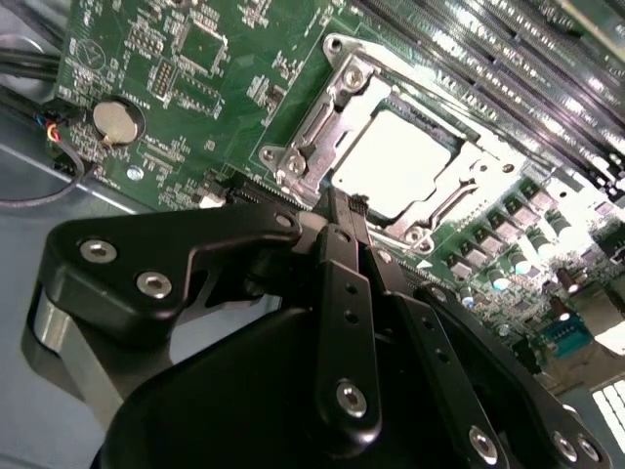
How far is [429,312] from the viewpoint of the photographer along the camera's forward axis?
0.100 m

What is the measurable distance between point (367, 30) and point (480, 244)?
0.115 meters

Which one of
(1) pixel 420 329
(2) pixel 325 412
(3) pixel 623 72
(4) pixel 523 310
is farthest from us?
(4) pixel 523 310

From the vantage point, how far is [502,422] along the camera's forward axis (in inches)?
3.53

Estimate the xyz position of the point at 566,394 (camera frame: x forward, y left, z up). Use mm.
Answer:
(218, -146, -92)

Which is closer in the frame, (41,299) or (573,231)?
(41,299)

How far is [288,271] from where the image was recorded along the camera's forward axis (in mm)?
112

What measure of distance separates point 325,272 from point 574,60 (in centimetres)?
13.1

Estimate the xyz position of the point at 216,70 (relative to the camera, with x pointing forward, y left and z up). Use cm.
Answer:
(16.1, 4.0, 6.8)

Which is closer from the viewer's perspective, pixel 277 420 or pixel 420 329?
pixel 277 420

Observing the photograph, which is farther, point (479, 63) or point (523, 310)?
point (523, 310)

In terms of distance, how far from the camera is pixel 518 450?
0.270 feet

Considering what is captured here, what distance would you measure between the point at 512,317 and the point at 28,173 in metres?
0.271

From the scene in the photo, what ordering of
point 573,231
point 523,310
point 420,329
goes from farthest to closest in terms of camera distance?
point 523,310 → point 573,231 → point 420,329

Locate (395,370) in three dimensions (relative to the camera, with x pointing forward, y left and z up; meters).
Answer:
(0.086, -0.019, -0.031)

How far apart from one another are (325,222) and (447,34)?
0.084m

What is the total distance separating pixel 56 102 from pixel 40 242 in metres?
0.062

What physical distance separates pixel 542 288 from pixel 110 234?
221 mm

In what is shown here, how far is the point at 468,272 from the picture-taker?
0.204 meters

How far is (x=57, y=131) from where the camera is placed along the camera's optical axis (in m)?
0.165

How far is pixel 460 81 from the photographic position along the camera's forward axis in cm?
15.3

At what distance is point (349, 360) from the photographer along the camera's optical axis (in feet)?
0.237

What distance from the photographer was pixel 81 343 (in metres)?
0.069
